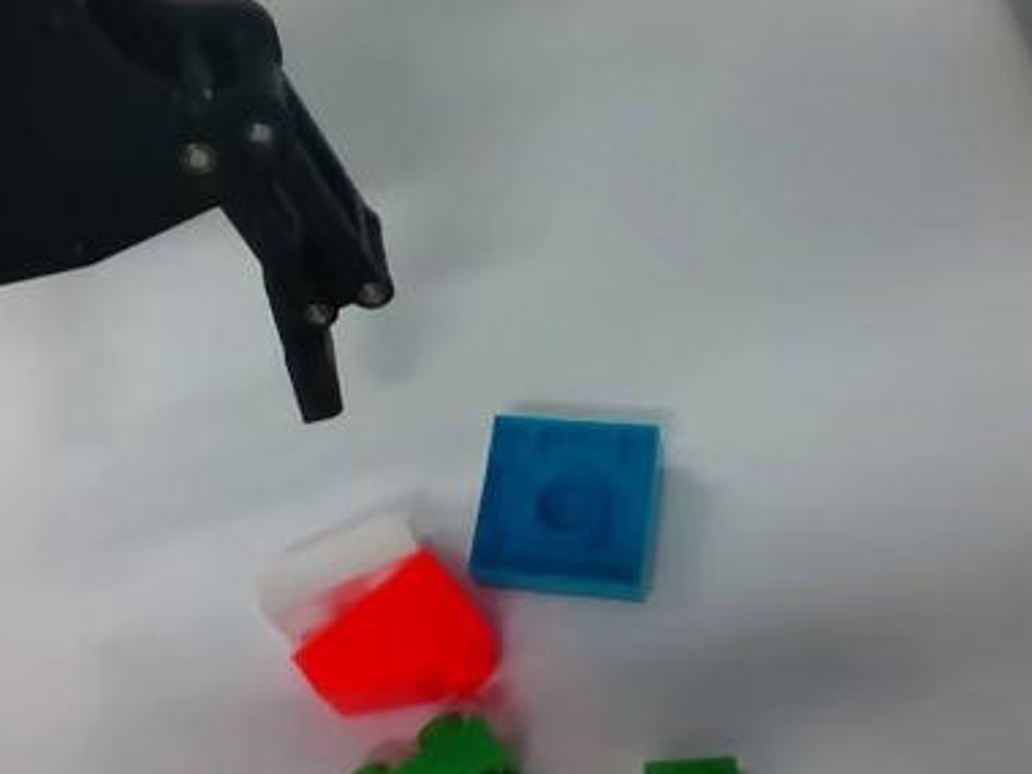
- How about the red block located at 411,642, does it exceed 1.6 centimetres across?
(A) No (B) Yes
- (B) Yes
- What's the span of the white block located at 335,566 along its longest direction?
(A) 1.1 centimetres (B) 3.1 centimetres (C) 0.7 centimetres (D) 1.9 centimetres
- (B) 3.1 centimetres
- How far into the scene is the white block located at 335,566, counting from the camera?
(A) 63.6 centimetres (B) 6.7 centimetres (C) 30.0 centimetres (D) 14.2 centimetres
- (C) 30.0 centimetres
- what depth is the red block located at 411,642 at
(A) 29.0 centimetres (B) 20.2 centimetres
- (A) 29.0 centimetres
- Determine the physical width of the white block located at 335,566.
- 1.4 centimetres
